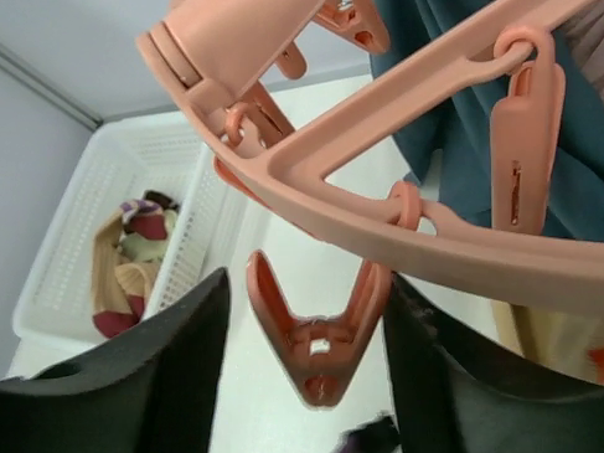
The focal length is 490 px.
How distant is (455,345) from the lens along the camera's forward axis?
89mm

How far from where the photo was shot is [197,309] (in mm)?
109

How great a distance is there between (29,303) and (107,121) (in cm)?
47.3

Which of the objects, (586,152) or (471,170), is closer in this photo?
(586,152)

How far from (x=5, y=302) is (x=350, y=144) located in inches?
38.38

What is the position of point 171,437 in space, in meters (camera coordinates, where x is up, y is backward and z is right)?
(-0.036, -0.085, -0.022)

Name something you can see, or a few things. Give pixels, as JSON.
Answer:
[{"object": "salmon-pink hanger", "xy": [479, 262]}]

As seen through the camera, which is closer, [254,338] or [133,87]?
[254,338]

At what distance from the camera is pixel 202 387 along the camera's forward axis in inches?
4.21

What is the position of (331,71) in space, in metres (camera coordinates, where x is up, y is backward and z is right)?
(0.243, -0.754, 0.047)

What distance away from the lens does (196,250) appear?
2.180ft

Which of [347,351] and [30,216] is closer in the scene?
[347,351]

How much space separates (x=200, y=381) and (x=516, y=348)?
38.9 centimetres

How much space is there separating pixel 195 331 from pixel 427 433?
4.8 centimetres

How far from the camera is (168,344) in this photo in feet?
0.295

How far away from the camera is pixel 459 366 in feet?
0.256

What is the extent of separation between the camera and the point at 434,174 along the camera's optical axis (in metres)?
0.574

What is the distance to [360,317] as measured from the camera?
5.11 inches
